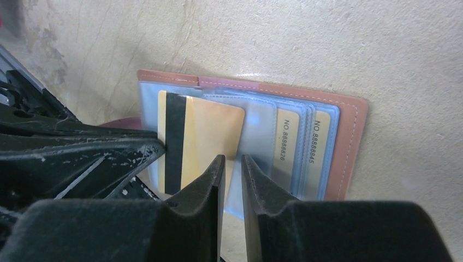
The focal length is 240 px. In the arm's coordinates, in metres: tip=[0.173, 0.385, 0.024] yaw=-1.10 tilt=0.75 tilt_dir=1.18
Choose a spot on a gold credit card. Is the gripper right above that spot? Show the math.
Gold credit card: pixel (200, 123)
Where the gripper would land: (236, 156)
Offset right in the picture ~ -0.026 m
Offset up in the picture ~ 0.019 m
Picture right, in the arm's axes = (cos(yaw), sin(yaw)) = (cos(-1.10), sin(-1.10)) = (0.454, -0.891)
Picture up, in the arm's axes = (-sin(yaw), cos(yaw)) = (0.891, 0.454)
Move = offset right * picture right + offset up * picture up = -0.026 * (0.454, -0.891) + 0.019 * (0.891, 0.454) = (0.005, 0.032) m
Target = tip + move = (0.173, 0.385) + (0.005, 0.032) = (0.178, 0.417) m
Distance to move = sqrt(0.005**2 + 0.032**2) = 0.032 m
Lined up (within 0.02 m)? 0.032 >= 0.02, so no
